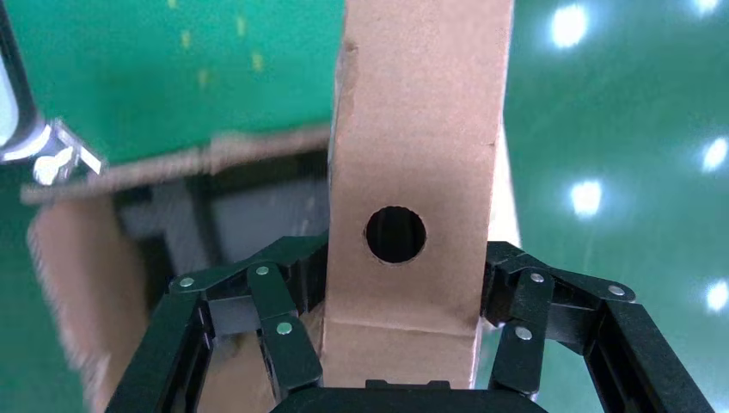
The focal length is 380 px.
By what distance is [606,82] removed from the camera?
0.659 metres

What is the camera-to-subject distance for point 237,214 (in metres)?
0.568

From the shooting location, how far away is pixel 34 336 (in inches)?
21.69

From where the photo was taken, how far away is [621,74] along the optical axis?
2.172ft

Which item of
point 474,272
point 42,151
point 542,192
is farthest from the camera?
point 542,192

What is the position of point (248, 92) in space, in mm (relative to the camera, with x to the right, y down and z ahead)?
(-173, -172, 544)

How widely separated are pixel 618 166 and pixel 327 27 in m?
0.578

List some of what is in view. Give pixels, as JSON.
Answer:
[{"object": "box", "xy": [417, 172]}]

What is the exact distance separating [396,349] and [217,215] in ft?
1.624

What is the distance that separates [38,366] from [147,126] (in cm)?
40.0

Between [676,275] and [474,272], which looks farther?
[676,275]

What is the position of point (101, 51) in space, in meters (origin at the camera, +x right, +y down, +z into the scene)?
(-0.356, -0.214, 0.498)

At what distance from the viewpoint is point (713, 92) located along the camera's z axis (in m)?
0.701

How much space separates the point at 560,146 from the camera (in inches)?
26.16

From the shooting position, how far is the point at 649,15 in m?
0.653

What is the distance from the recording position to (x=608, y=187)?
2.287ft

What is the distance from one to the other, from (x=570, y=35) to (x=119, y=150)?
73.2 centimetres
